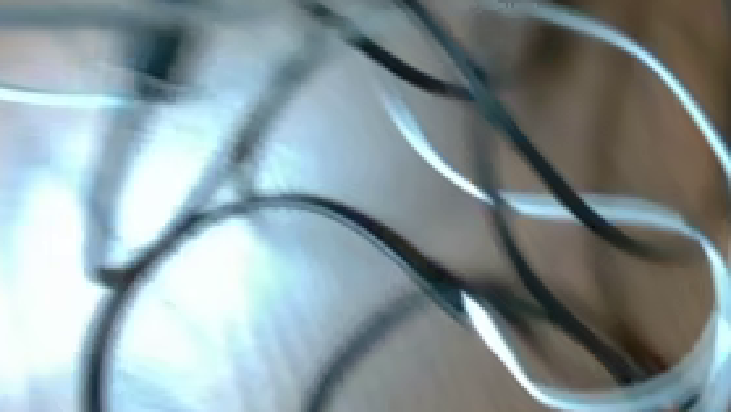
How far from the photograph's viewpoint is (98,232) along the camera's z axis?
1.102 feet

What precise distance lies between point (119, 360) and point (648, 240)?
0.202 m

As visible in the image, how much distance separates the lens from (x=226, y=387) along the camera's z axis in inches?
12.82

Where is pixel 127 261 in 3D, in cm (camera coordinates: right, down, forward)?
(-8.9, 2.1, 33.4)

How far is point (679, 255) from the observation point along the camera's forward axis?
0.282 meters

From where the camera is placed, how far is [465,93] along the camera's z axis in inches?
11.74

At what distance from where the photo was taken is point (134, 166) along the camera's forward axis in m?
0.331

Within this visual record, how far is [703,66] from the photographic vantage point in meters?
0.277

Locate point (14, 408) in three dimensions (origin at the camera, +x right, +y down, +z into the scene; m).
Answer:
(-0.135, 0.078, 0.348)

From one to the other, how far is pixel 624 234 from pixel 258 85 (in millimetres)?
143

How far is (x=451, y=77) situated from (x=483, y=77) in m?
0.011

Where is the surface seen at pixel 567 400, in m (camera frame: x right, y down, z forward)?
(0.071, 0.068, 0.293)

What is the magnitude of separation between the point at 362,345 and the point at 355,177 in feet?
0.200

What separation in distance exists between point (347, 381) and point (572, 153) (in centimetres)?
11.6

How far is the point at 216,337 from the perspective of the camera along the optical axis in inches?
12.82

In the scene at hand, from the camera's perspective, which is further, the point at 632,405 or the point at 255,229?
the point at 255,229

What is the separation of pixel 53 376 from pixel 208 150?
108 millimetres

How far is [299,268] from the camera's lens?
1.038 feet

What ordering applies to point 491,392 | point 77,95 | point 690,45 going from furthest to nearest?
point 77,95 > point 491,392 > point 690,45

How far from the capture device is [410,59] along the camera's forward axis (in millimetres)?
303

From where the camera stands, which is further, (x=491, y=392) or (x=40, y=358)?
(x=40, y=358)

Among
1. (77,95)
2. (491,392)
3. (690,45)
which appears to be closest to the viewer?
(690,45)
